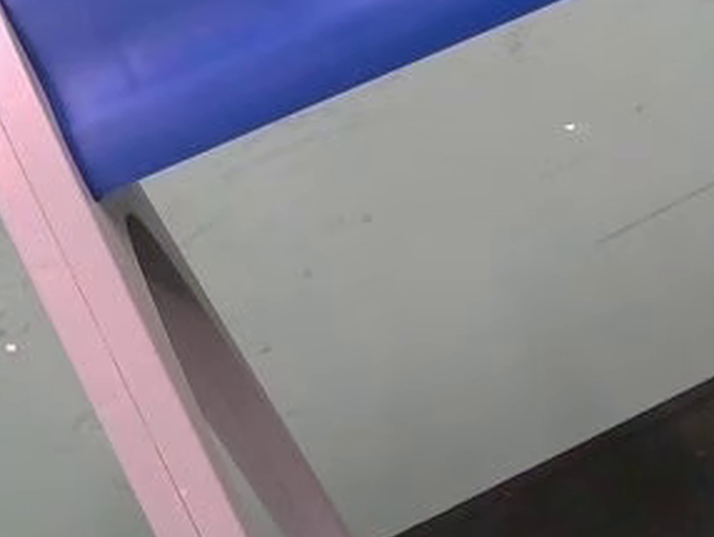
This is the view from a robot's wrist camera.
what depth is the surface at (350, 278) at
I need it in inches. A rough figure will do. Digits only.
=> 27
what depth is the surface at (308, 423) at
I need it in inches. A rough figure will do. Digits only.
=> 28
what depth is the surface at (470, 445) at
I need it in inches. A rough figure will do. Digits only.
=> 28
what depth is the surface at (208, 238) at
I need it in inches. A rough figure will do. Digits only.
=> 26
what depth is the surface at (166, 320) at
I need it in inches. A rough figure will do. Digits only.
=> 13
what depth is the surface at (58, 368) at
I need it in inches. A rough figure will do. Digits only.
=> 27
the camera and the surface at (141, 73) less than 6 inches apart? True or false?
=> False
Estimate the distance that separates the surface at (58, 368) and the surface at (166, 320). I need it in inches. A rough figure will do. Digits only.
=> 15
